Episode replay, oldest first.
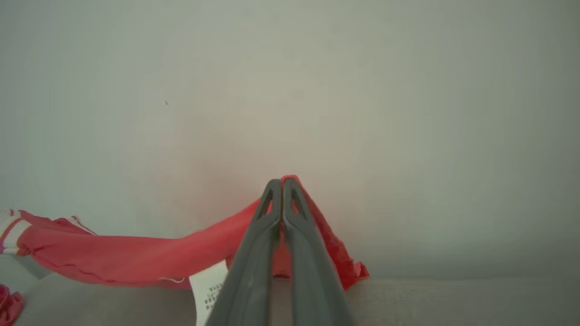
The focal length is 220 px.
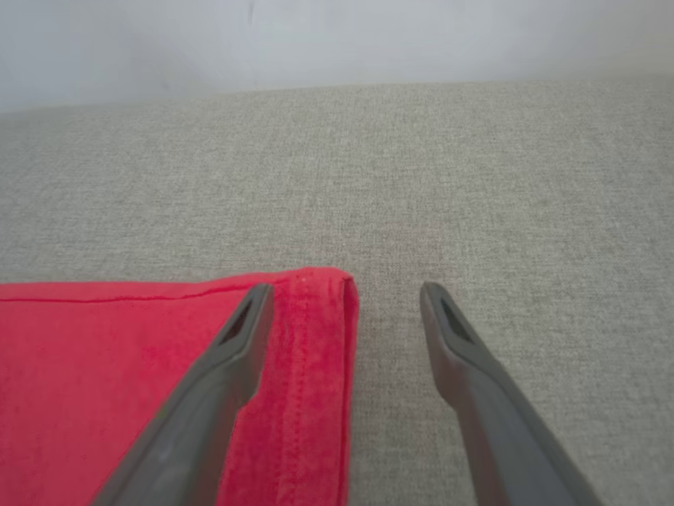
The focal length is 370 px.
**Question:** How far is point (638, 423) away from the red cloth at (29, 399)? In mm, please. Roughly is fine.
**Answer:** 185

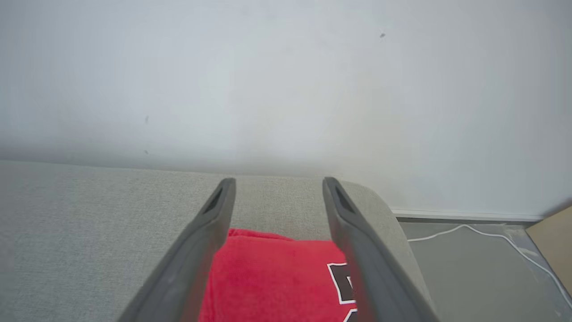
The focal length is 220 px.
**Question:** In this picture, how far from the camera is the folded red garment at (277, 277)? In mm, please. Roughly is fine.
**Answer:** 219

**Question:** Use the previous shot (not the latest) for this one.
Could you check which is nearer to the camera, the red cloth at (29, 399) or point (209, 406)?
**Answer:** point (209, 406)

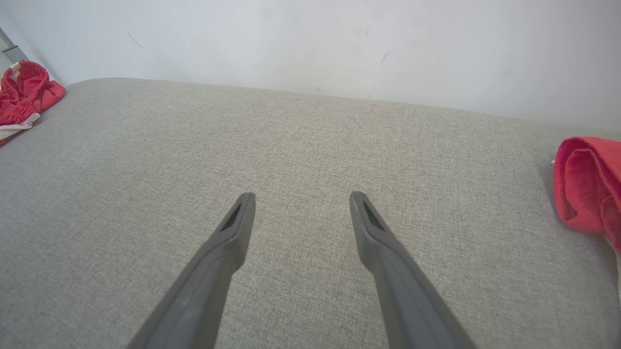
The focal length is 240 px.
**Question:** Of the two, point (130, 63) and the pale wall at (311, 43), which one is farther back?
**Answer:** point (130, 63)

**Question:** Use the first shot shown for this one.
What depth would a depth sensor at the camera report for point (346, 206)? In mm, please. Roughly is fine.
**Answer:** 331

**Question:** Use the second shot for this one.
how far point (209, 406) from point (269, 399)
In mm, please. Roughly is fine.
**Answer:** 42

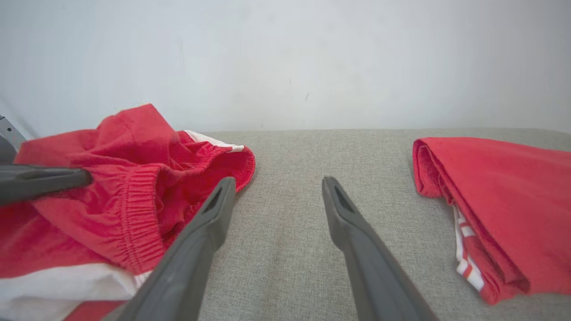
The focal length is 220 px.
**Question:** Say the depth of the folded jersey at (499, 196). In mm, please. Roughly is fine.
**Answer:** 153

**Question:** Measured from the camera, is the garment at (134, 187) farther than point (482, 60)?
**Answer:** no

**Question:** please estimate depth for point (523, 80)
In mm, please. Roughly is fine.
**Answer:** 359

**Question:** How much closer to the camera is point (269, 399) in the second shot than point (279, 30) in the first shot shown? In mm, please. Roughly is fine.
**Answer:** 141

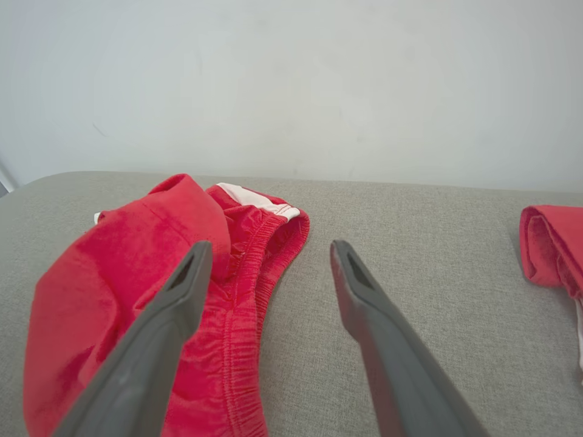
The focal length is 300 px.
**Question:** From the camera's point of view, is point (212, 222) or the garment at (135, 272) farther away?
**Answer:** point (212, 222)

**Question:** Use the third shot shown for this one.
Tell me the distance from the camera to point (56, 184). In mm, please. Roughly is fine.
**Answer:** 305

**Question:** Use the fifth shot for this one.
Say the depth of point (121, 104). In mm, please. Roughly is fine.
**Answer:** 589

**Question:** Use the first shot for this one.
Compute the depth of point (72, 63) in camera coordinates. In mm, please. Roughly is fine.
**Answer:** 361

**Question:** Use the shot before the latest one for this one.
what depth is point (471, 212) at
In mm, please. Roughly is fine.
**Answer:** 159

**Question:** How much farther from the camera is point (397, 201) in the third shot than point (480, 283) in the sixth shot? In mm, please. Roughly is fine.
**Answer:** 338

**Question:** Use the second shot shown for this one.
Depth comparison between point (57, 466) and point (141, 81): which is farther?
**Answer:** point (141, 81)

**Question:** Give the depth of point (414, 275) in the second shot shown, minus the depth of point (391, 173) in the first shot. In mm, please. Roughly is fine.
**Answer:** -155

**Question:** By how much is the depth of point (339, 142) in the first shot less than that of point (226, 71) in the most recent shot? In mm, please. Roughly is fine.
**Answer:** 184

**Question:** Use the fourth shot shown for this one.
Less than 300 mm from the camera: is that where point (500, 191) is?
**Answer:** yes

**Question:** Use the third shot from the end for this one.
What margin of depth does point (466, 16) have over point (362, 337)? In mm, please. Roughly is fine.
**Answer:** 190

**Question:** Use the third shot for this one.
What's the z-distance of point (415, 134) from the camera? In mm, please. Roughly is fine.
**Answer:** 411

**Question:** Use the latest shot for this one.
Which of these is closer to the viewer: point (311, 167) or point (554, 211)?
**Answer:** point (554, 211)

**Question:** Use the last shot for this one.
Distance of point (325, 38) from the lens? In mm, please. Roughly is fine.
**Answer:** 408

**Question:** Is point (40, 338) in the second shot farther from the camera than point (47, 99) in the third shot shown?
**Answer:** no

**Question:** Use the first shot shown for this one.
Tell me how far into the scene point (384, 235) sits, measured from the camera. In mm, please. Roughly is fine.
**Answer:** 335

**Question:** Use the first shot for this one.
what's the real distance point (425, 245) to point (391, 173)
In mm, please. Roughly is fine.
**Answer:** 132

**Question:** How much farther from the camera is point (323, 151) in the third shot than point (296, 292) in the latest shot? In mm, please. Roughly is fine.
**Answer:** 211

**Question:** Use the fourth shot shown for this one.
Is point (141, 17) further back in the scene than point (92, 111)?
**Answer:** yes

